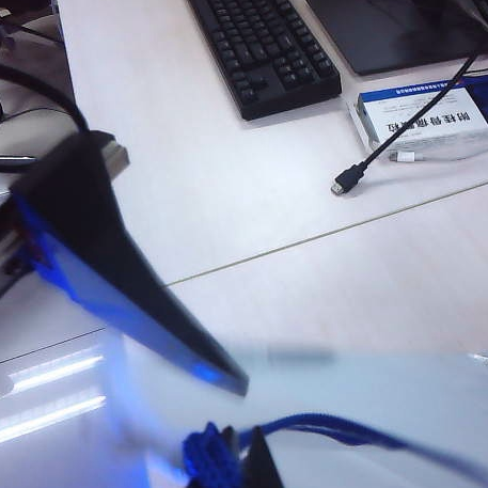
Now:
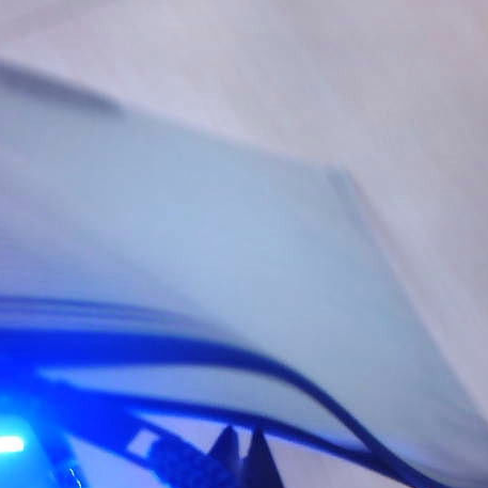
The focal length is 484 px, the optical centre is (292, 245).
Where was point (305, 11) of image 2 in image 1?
[419, 283]
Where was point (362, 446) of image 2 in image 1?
out of view
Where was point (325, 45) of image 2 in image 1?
[435, 312]
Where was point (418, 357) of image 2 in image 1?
out of view
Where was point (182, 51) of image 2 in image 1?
[320, 306]
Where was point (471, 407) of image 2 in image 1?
out of view
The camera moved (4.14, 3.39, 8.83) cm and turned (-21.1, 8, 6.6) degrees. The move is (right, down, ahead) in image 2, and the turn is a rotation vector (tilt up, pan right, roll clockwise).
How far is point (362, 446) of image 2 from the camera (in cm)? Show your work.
Same point in image 1: out of view, so can't triangulate
Depth ≈ 30.0 cm
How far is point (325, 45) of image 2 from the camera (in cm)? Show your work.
Same point in image 1: (435, 312)
Lens distortion: small
With the camera's turn undone = (435, 312) rotated by (21.1, -8, -6.6) degrees = (362, 119)
Shift in y = 119 − 45 = 74 px
Pixels from centre = 119 − 245 = -126 px
Depth = (focal length × move down − pixels from centre × move ahead) / shift = (484 × 3.39 − (-126) × 8.83) / 74 = (1640.76 − (-1112.58)) / 74 = 2753.34 / 74 = 37.2 cm
